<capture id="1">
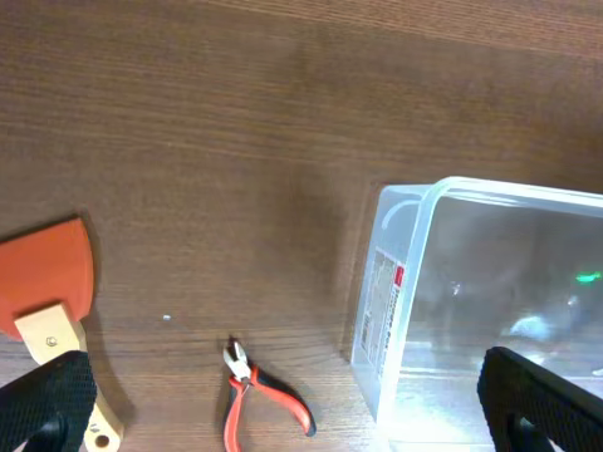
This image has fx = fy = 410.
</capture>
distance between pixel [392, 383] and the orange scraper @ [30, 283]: 0.26 metres
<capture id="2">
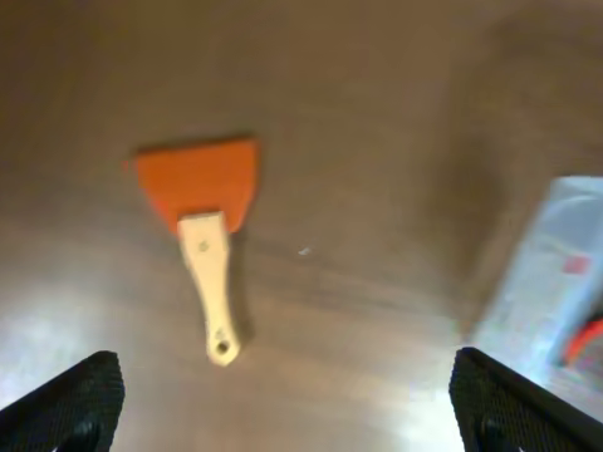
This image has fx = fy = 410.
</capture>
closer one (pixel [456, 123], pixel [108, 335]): Pixel [456, 123]
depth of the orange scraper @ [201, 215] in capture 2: 0.32 metres
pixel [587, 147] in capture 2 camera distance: 0.31 metres
